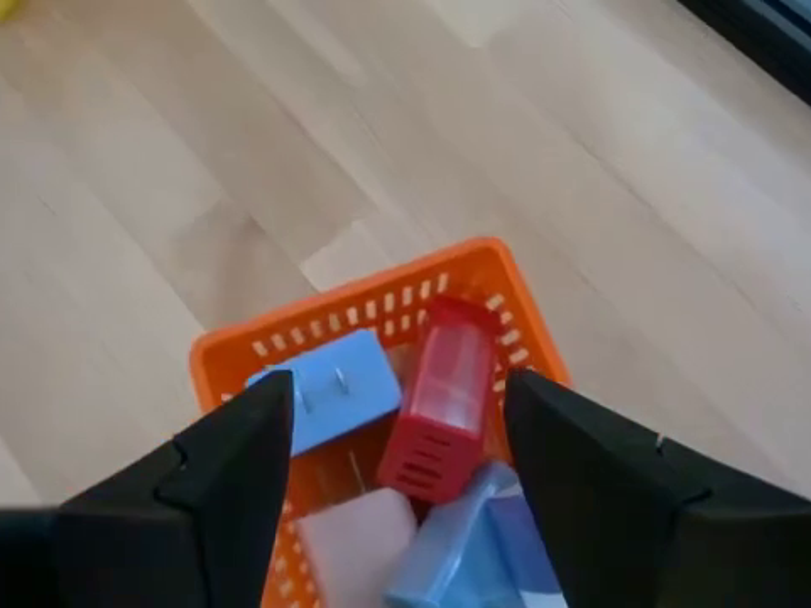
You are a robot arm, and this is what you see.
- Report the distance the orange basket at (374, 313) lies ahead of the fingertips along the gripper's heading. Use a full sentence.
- Ignoring sideways offset, the orange basket at (374, 313) is ahead of the fingertips along the tool axis by 8.8 centimeters.
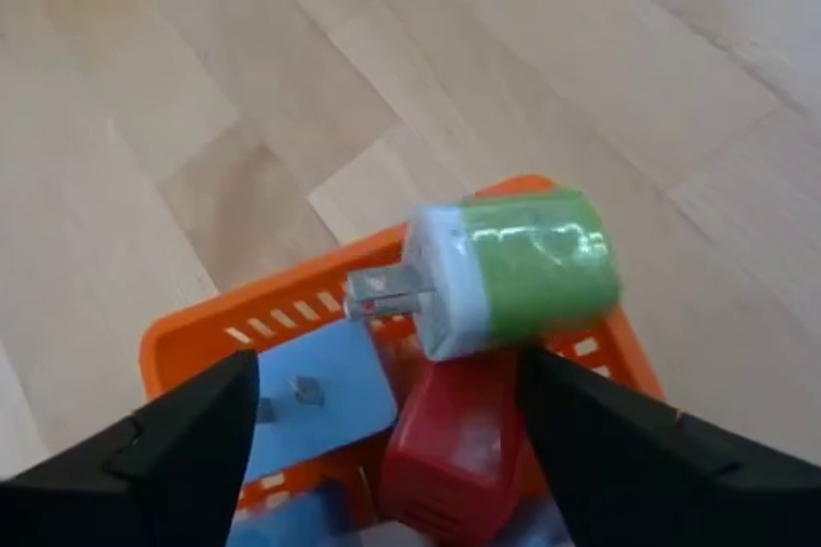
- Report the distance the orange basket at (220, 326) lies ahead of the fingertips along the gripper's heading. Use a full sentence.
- Ignoring sideways offset, the orange basket at (220, 326) is ahead of the fingertips along the tool axis by 2.3 centimeters.
